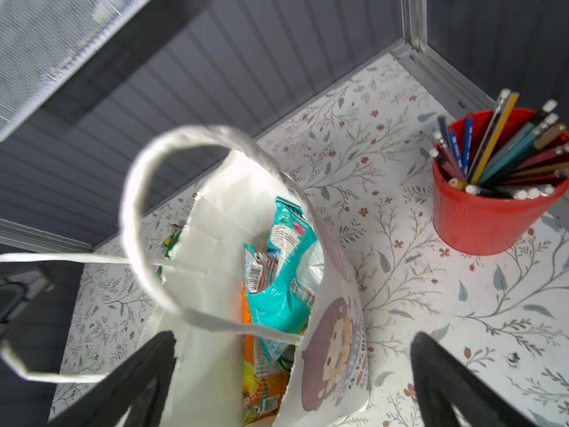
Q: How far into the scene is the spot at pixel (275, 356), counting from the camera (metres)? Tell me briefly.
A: Around 0.275 meters.
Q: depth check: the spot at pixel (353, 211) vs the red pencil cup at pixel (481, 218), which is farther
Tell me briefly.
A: Farther: the spot at pixel (353, 211)
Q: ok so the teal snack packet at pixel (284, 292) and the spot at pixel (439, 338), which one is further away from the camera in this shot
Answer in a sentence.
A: The more distant is the spot at pixel (439, 338).
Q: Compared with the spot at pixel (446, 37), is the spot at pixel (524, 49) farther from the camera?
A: No.
